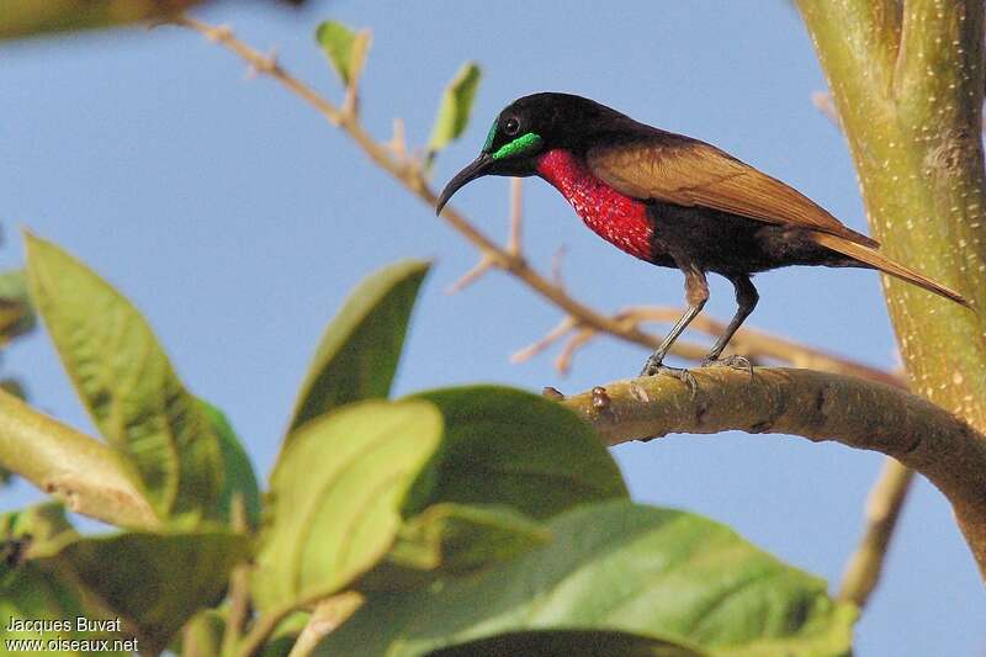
Input: Give me the depth of the sunbird at pixel (673, 204).
Output: approx. 48.7 cm
Input: For the log: distance between the sunbird at pixel (673, 204) and the thin twig at pixel (515, 259)?
Output: approx. 4.3 cm
